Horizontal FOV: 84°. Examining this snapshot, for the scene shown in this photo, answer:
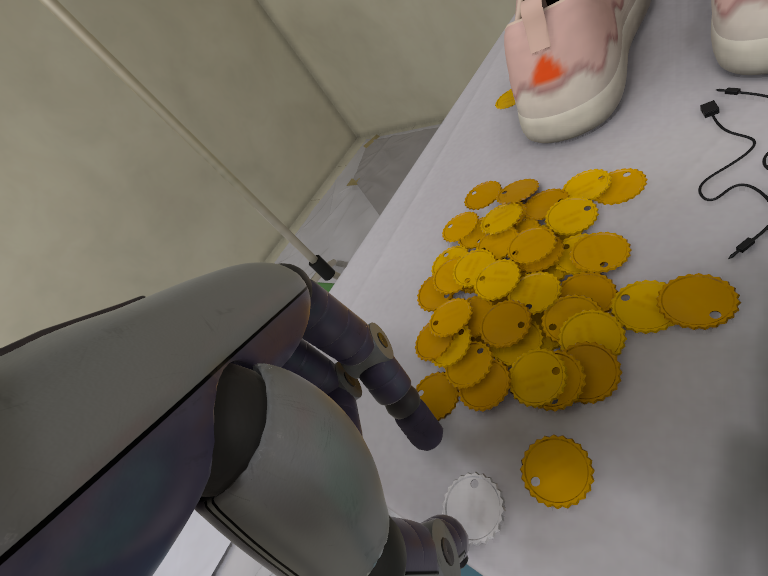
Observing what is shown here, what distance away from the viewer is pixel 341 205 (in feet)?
6.272

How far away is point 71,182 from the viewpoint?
58.67 inches

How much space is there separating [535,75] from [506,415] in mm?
221

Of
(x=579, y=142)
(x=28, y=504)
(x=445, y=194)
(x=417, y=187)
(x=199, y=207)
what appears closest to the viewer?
(x=28, y=504)

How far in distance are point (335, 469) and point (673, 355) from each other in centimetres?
16.4

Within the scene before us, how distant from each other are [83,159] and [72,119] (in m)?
0.133

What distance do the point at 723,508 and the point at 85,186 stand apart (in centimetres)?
186.1

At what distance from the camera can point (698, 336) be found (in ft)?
0.590

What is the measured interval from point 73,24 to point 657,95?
97.3 centimetres

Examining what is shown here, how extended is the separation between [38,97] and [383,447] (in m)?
1.781

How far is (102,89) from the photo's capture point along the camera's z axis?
1.519 m

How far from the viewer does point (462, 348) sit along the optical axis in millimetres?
238

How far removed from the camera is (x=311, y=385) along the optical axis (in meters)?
0.091

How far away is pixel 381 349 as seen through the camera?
16.9 cm

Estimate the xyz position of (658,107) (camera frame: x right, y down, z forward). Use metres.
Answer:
(0.176, -0.115, 0.273)

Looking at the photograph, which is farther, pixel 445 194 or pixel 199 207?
pixel 199 207

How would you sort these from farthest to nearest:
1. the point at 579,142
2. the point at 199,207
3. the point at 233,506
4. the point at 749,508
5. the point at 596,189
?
1. the point at 199,207
2. the point at 579,142
3. the point at 596,189
4. the point at 749,508
5. the point at 233,506

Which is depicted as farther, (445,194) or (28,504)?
(445,194)

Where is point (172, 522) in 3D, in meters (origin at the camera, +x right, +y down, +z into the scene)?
(-0.030, 0.033, 0.060)

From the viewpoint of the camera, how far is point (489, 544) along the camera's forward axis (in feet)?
0.579

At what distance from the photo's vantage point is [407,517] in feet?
0.666

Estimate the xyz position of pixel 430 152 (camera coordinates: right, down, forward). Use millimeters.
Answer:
(44, -128, 403)

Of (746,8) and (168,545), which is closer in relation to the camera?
(168,545)
